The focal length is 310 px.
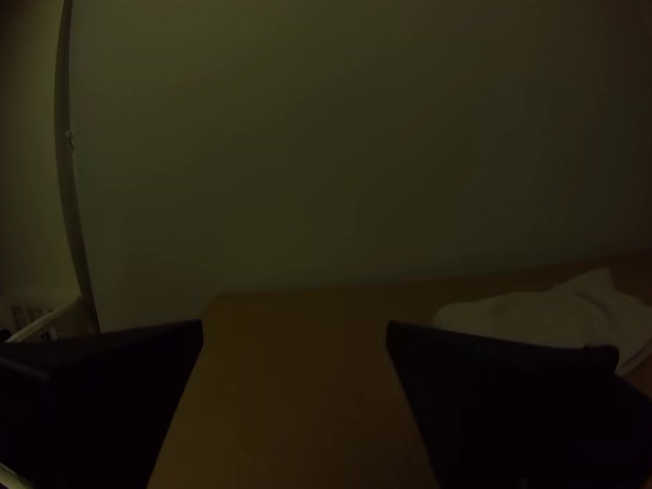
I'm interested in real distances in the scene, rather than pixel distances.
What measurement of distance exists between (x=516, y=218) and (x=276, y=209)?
0.49 metres

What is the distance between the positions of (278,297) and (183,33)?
0.57 meters

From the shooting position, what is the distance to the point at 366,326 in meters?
0.39

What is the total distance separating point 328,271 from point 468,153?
35.9cm

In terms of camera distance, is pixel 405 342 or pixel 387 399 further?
pixel 387 399

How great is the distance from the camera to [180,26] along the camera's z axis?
19.23 inches

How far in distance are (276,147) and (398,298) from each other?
0.34 m

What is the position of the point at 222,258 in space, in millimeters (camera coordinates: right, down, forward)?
(-205, 28, 598)

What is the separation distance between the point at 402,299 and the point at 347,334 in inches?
4.83

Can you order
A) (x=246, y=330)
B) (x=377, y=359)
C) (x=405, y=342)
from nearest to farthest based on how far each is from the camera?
(x=405, y=342) < (x=377, y=359) < (x=246, y=330)

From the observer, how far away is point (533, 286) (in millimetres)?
428

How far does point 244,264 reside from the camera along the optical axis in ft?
1.97

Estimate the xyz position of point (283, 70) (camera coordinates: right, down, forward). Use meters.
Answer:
(-0.072, -0.327, 0.518)

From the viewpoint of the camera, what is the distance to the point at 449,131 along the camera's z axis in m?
0.54

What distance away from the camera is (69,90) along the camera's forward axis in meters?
0.51

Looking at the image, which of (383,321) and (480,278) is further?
(480,278)

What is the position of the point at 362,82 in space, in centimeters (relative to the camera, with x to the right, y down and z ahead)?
(7.3, -29.8, 52.3)

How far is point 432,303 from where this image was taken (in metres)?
0.42

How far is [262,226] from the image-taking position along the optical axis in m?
0.58

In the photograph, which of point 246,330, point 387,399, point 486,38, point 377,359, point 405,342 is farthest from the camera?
point 486,38

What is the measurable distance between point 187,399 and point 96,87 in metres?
0.71

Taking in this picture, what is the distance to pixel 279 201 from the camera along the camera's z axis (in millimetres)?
573

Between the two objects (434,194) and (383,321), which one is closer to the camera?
(383,321)
